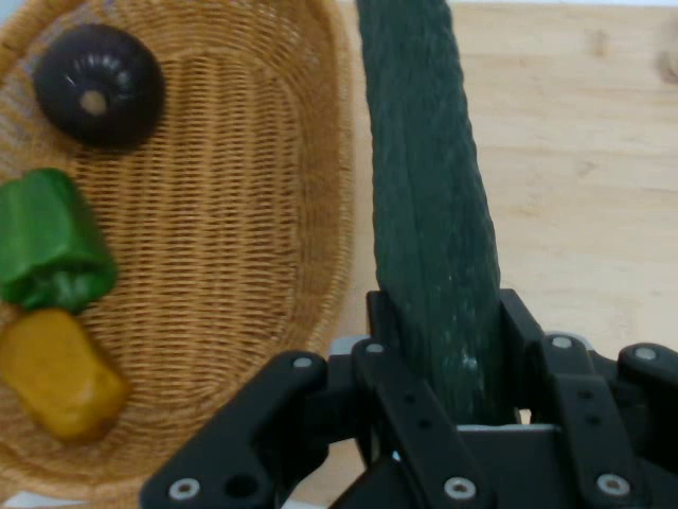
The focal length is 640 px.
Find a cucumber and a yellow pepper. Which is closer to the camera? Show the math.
Cucumber: pixel (434, 230), depth ~ 17.6 cm
Yellow pepper: pixel (65, 382), depth ~ 35.5 cm
Compare the depths: 17.6 < 35.5
Closer to the camera: cucumber
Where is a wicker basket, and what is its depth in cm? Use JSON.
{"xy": [225, 216], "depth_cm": 43.1}
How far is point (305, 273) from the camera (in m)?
0.403
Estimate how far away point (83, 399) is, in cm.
35.1
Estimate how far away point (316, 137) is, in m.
0.435
